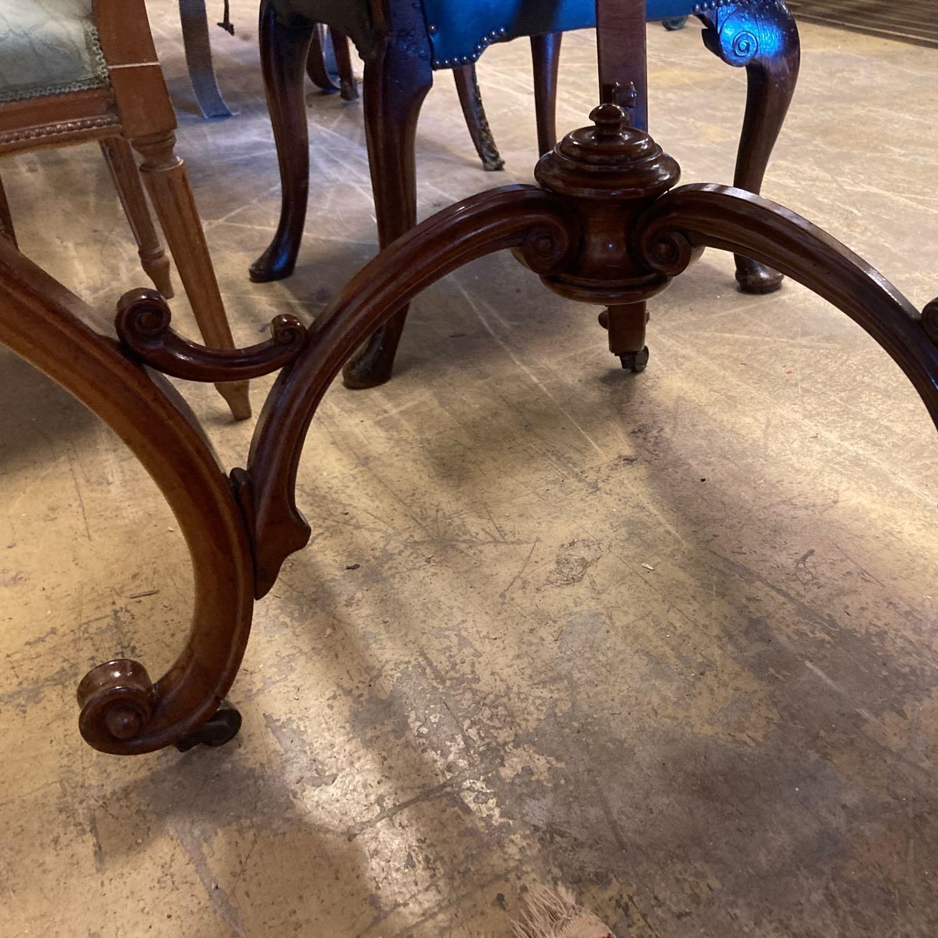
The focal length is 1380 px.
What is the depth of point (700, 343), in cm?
167.4
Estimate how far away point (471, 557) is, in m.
1.303
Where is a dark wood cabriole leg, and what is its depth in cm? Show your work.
Location: (391, 176)
Edge pixels: (372, 386), (413, 11)
Apparent span = √((413 − 372)² + (386 − 11)²) = 377 px
True span ≈ 40.0 cm
Distance = focal length × true span / apparent span = 1380 × 40.0 / 377 = 146.4 cm
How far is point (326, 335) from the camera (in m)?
1.066
